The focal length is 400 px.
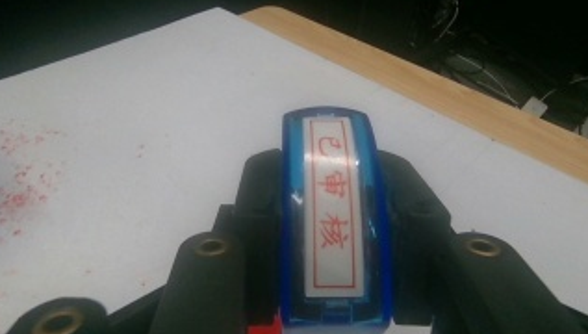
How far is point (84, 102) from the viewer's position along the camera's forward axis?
14.95 inches

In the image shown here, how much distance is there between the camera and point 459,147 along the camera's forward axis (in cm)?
34.7

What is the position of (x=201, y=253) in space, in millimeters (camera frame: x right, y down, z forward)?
(-16, 15, 70)

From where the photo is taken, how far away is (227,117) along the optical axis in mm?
369

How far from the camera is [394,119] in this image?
1.229 feet

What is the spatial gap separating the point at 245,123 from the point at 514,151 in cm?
23.5

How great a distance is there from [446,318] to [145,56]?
449mm

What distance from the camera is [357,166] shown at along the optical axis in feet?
0.297

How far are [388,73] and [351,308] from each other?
1.395 feet

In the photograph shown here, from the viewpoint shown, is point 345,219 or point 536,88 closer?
point 345,219

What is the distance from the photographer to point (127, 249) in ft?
0.857

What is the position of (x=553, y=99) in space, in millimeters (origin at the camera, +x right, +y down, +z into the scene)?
(986, -257, 1533)

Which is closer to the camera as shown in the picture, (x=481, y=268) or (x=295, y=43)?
(x=481, y=268)

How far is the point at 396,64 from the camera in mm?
486

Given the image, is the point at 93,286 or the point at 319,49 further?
the point at 319,49

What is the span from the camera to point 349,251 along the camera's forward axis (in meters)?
0.083

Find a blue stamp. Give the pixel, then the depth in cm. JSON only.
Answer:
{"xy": [331, 229], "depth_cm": 8.4}

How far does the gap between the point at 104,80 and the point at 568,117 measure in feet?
5.310
